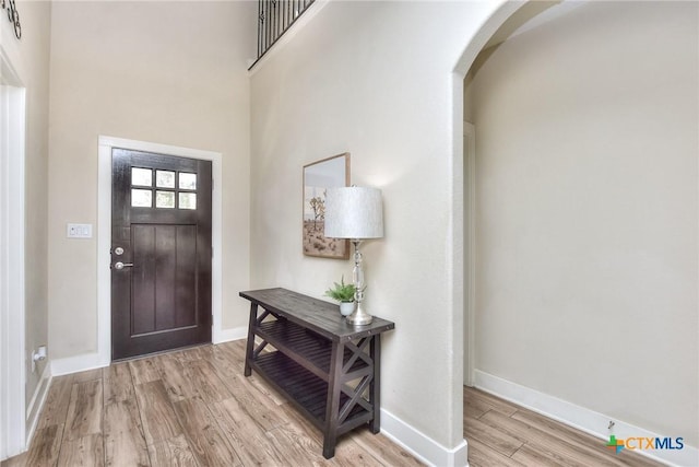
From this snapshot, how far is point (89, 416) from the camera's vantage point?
2141mm

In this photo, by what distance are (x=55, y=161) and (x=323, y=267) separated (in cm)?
236

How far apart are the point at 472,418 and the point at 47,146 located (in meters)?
3.69

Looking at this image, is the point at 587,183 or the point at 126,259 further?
the point at 126,259

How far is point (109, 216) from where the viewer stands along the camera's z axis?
296 cm

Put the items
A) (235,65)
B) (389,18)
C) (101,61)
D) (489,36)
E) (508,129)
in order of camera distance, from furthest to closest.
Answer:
(235,65) > (101,61) > (508,129) > (389,18) > (489,36)

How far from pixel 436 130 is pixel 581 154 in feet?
3.39

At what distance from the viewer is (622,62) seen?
1896mm

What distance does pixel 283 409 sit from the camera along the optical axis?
222cm

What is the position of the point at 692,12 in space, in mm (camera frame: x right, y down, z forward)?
(1713, -1101, 1677)

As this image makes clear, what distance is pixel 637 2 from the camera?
184 cm

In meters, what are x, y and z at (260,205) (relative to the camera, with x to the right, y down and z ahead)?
(-0.93, -0.30, 3.52)

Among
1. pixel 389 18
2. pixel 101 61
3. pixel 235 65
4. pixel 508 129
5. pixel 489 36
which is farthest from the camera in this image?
pixel 235 65

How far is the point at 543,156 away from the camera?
87.1 inches

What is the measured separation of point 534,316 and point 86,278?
11.6 feet

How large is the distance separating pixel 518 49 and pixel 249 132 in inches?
106

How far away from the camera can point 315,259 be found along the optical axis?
2.64 metres

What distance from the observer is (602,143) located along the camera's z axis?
196 centimetres

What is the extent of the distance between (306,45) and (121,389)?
307 cm

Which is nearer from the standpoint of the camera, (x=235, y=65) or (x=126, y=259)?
(x=126, y=259)

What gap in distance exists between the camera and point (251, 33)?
3.81 meters

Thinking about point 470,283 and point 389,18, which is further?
point 470,283

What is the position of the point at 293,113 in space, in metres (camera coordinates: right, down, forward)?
(-0.50, -1.06, 2.97)
